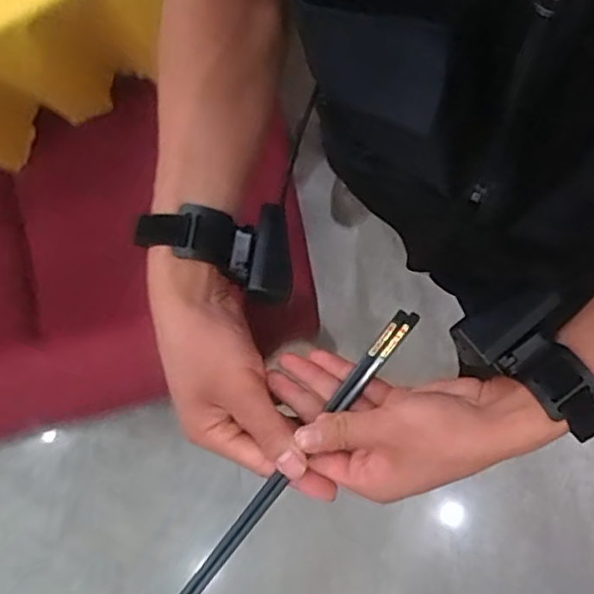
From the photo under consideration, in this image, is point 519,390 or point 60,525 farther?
point 60,525

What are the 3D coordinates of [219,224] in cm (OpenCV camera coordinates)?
(-4.8, -4.7, 42.5)

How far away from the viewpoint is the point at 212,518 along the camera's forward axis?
1425 millimetres

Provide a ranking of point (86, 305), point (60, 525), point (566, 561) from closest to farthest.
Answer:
1. point (86, 305)
2. point (566, 561)
3. point (60, 525)

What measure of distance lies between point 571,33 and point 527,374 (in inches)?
7.88

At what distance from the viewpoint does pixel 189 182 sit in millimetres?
414

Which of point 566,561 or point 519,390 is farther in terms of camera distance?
point 566,561

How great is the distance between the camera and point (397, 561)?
1.339m

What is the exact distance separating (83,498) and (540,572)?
1.024m

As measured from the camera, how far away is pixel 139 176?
42.72 inches

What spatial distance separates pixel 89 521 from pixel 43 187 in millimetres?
784

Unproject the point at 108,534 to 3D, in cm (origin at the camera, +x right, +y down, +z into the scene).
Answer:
(-40.4, 52.7, 145.5)

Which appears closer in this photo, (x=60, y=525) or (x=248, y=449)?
(x=248, y=449)

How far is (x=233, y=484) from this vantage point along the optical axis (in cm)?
141.7

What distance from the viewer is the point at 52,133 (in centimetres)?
107.7

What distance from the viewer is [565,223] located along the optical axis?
37.5 cm

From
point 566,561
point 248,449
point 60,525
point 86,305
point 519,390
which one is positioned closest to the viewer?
point 519,390

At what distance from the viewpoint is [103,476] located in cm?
149.1

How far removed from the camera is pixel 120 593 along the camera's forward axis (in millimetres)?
1412

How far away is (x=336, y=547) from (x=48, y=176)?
892 millimetres

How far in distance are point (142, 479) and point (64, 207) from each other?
2.314ft

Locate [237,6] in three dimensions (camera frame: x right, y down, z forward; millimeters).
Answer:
(-35, -186, 414)

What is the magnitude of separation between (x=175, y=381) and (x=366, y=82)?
212 mm
